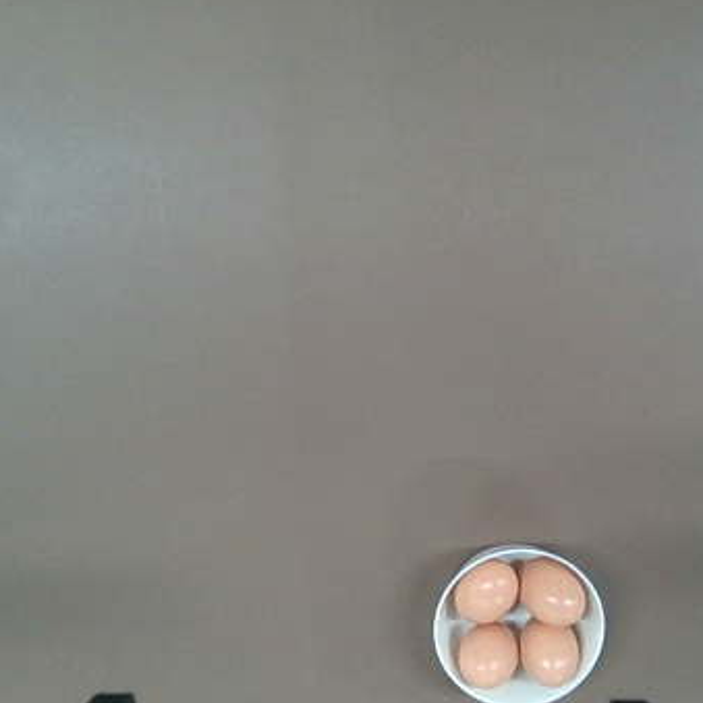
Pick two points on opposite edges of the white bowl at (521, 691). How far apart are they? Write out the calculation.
Physical size: about 11.8 cm
Opposite edges: (434, 627), (604, 627)
Size in pixels = 604 - 434 = 170 px
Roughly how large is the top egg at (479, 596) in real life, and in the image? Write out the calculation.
Physical size: about 4.7 cm
Opposite edges: (457, 608), (518, 577)
Size in pixels = sqrt((518 - 457)^2 + (608 - 577)^2) = 68 px
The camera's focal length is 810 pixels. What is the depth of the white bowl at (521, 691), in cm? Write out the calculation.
Distance = focal length * physical size / size in pixels = 810 * 11.8 / 170 = 56.2 cm
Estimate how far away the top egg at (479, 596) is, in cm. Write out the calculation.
Distance = focal length * physical size / size in pixels = 810 * 4.7 / 68 = 56.0 cm
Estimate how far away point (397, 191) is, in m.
0.541
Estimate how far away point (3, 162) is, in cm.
53.5
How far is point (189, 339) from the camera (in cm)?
55.8
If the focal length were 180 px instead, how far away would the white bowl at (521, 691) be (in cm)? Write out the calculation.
Distance = focal length * physical size / size in pixels = 180 * 11.8 / 170 = 12.5 cm
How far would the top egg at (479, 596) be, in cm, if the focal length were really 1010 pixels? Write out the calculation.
Distance = focal length * physical size / size in pixels = 1010 * 4.7 / 68 = 69.8 cm
